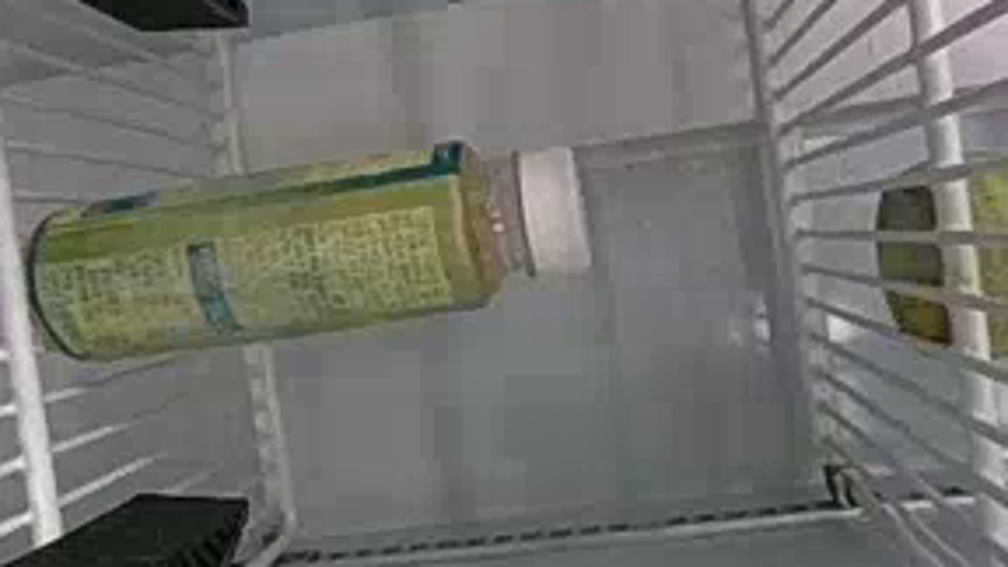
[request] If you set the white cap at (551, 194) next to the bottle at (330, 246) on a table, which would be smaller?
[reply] the white cap
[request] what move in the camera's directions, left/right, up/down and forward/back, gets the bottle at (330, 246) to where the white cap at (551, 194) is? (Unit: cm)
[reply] 6.6cm right / 1.6cm up / 0.4cm forward
